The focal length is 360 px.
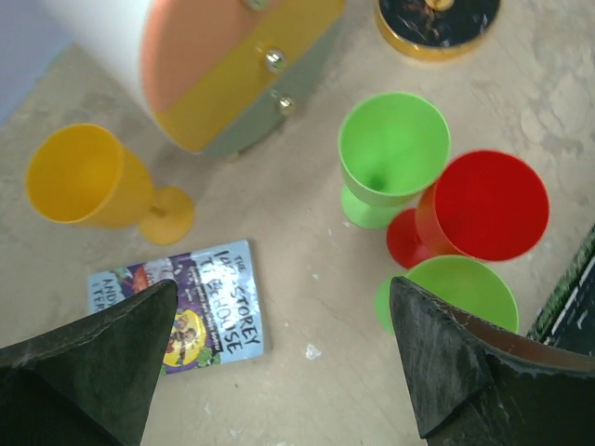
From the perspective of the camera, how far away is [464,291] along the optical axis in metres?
0.282

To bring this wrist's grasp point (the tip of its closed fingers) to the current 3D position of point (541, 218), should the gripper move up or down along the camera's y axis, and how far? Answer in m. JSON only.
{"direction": "up", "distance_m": 0.030}

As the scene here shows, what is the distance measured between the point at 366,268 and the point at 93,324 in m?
0.350

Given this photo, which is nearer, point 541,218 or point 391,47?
point 541,218

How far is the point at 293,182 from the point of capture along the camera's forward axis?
446 millimetres

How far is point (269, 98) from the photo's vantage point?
14.86 inches

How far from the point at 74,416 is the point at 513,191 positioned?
30.2 cm

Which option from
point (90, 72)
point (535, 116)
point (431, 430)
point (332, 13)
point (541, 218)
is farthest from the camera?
point (90, 72)

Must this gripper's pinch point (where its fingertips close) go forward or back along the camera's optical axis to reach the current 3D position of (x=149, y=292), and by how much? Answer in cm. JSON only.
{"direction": "back", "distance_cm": 2.3}

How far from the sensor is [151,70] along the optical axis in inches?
9.84

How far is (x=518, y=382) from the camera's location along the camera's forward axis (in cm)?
6.3

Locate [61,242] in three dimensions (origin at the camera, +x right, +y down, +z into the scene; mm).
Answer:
(-307, 20, 457)

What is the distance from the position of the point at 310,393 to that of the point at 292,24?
14.72 inches

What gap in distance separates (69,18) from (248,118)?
169 mm

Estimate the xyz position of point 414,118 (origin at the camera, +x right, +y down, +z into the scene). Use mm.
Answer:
(92, -88, 296)

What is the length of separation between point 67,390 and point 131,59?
9.51 inches

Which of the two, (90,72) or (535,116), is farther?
(90,72)

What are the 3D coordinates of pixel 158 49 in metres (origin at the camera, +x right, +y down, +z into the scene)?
(-0.097, -0.119, 0.242)

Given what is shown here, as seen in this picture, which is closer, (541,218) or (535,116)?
(541,218)

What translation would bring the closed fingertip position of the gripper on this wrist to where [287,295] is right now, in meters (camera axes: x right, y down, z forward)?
(-0.009, 0.055, 0.273)

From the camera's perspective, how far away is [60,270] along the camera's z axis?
1.476ft

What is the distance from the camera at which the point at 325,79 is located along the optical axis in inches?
18.41

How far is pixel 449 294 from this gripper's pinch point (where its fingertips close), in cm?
19.7

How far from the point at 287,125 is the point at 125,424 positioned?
404mm

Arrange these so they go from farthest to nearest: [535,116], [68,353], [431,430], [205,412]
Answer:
[535,116] → [205,412] → [431,430] → [68,353]

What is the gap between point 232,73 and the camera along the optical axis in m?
0.309

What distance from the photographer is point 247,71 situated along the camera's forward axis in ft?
1.049
